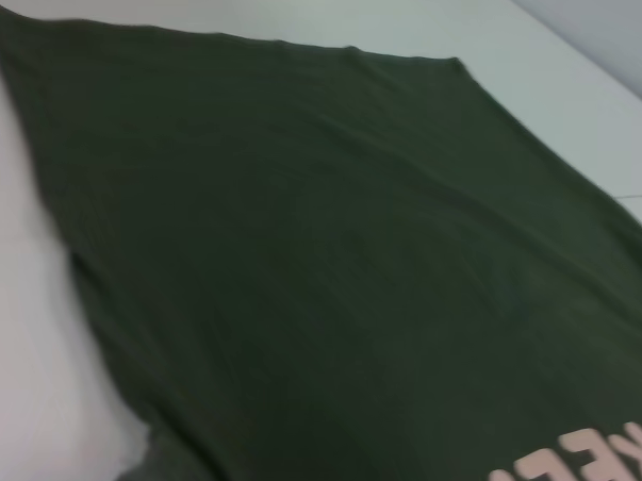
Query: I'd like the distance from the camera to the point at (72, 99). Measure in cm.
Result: 47.7 centimeters
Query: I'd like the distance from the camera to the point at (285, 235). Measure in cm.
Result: 43.8 centimeters
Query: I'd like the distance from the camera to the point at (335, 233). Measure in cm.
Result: 45.9 centimeters
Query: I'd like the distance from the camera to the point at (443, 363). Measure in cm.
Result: 39.5 centimeters
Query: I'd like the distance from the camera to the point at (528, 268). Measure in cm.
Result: 50.5 centimeters
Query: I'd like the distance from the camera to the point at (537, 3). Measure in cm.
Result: 108.2 centimeters
